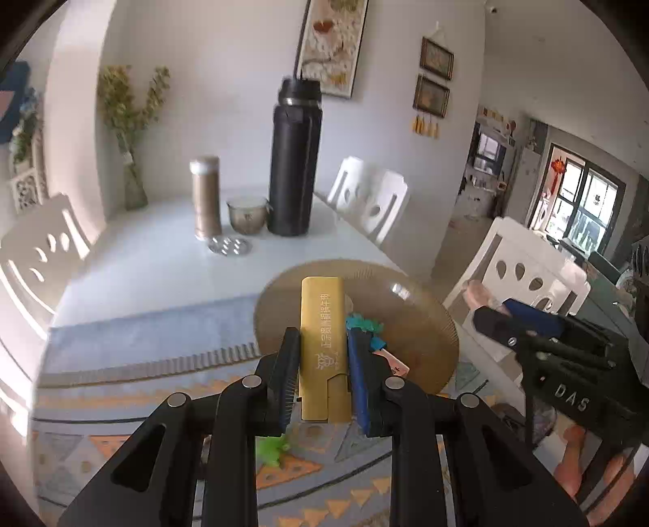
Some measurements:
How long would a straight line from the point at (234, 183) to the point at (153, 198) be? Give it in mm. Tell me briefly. About 326 mm, straight-line.
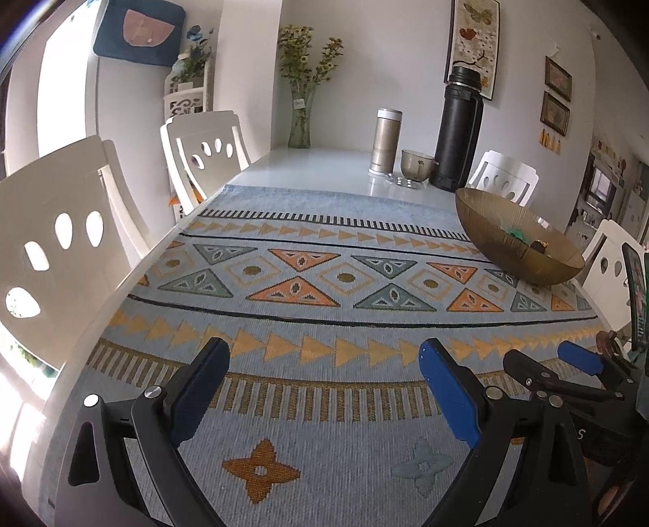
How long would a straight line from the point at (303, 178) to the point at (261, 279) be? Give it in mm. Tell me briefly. About 366 mm, straight-line.
